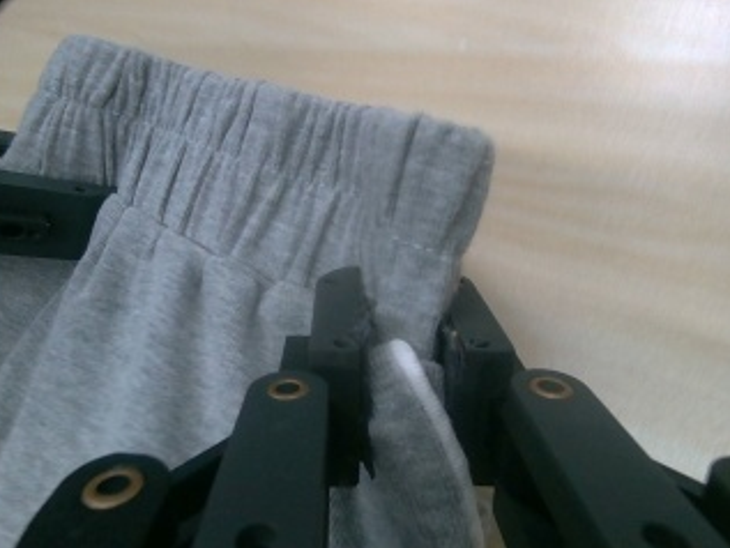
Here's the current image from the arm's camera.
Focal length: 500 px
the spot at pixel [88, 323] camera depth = 5.6 inches
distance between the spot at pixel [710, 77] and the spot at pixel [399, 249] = 4.2 inches
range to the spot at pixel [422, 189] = 3.8 inches
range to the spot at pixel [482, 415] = 3.2 inches
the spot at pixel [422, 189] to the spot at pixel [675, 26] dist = 4.4 inches
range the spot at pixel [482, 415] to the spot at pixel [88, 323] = 4.6 inches
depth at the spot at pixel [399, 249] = 3.9 inches
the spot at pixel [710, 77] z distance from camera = 5.4 inches
